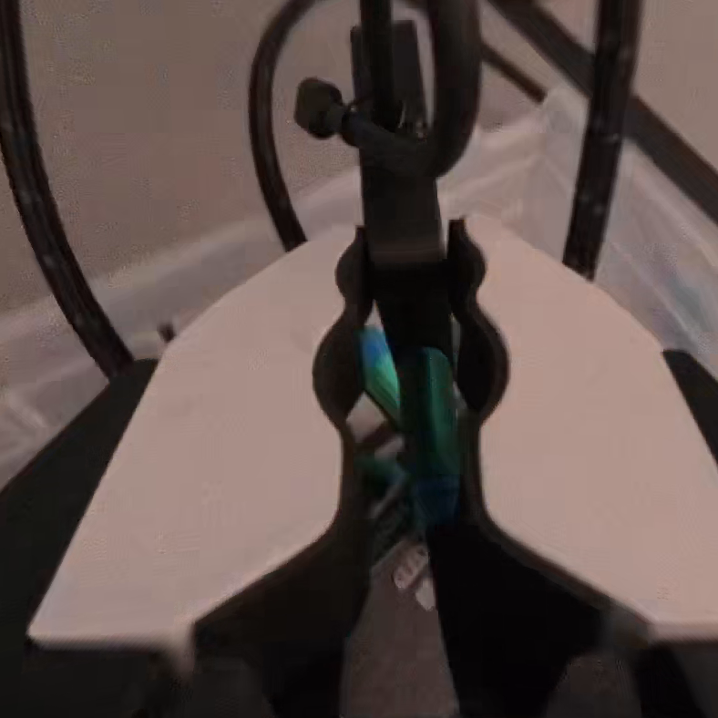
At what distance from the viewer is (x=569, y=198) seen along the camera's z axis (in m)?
0.240

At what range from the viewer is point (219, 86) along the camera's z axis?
0.352 m

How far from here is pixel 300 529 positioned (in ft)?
0.247

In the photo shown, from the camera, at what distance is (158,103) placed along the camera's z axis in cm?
34.7

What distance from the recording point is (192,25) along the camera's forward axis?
14.49 inches

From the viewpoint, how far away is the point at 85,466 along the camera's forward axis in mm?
84

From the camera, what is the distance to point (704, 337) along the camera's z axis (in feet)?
0.733

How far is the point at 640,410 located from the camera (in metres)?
0.085
